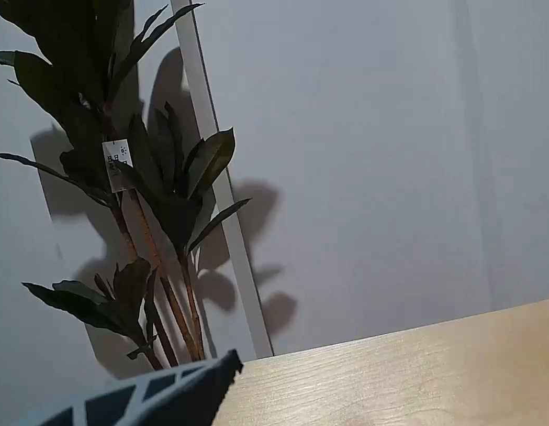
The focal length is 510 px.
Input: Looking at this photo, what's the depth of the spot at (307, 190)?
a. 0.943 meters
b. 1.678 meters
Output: b.
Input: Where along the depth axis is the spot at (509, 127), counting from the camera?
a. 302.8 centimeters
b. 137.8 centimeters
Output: b.
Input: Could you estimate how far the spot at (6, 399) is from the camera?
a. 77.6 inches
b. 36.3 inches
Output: a.
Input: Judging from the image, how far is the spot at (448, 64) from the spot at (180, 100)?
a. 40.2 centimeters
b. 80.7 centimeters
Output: b.
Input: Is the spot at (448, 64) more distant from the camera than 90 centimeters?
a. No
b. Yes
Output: b.
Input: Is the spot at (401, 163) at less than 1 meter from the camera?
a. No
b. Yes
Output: a.
